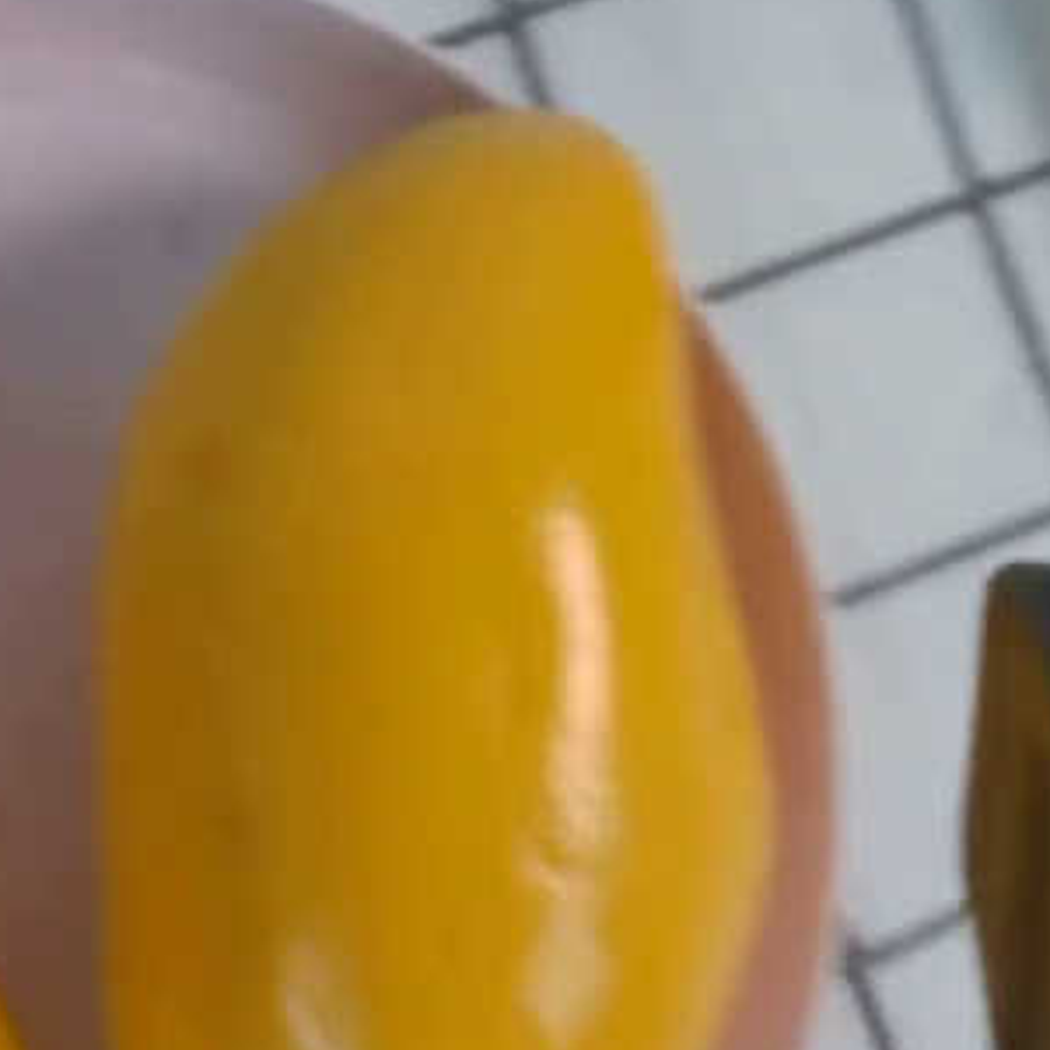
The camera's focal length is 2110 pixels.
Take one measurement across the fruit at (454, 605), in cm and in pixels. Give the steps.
Physical size ≈ 6.2 cm
Edges: (99, 613), (729, 600)
Apparent size = sqrt((729 - 99)^2 + (613 - 600)^2) = 630 px
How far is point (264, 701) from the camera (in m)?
0.185
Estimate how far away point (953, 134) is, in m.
0.261
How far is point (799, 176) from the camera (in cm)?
25.8
